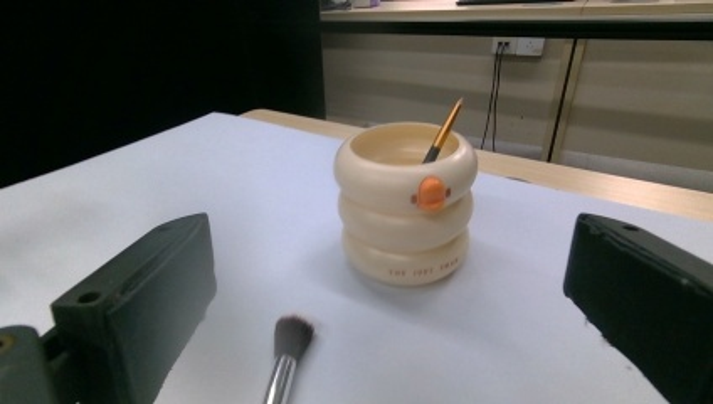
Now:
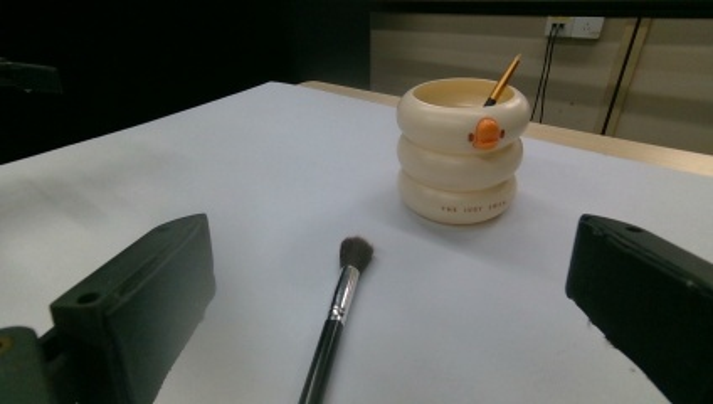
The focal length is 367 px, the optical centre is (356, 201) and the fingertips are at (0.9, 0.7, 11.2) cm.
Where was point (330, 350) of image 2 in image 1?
out of view
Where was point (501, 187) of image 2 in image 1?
[452, 244]
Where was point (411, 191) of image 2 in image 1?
[356, 251]
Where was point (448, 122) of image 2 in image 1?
[389, 180]
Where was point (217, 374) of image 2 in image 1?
out of view
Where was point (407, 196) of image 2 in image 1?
[353, 256]
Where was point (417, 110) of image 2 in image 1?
[356, 166]
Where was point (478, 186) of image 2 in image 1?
[427, 245]
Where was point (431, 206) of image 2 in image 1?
[378, 269]
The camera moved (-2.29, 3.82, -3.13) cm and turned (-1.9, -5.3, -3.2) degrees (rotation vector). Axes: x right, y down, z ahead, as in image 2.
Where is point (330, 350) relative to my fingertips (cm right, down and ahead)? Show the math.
In image 1: out of view, so can't triangulate
Estimated depth ≈ 20.9 cm
Right of the camera = (x − centre x) × depth ÷ focal length = (330 − 356) × 20.9 ÷ 367 = -1.5 cm
Down from the camera = (y − centre y) × depth ÷ focal length = (350 − 201) × 20.9 ÷ 367 = 8.5 cm
Offset = (right, down, depth) − fingertips = (-1.5, 8.5, 20.9) − (0.9, 0.7, 11.2) = (-2.4, 7.8, 9.7) cm
If I closed now, would that point be between the fingertips? no
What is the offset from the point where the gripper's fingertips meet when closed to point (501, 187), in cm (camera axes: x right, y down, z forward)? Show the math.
In image 1: (452, 244)
Lens distortion: small
Corrected for the turn = (452, 244) rotated by (1.9, 5.3, 3.2) degrees = (487, 239)
Disparity in y = 239 − 187 = 52 px
Pixels from centre = 239 − 201 = 38 px
Depth = (focal length × move down − pixels from centre × move ahead) ÷ disparity = (367 × 3.82 − 38 × (-3.13)) ÷ 52 = (1401.94 − (-118.94)) ÷ 52 = 1520.88 ÷ 52 = 29.2 cm
Right of the camera ≈ 11.7 cm
Down from the camera ≈ -1.1 cm
Offset = (right, down, depth) − fingertips = (11.7, -1.1, 29.2) − (0.9, 0.7, 11.2) = (10.8, -1.8, 18.0) cm
If I closed now, would that point be between the fingertips? no
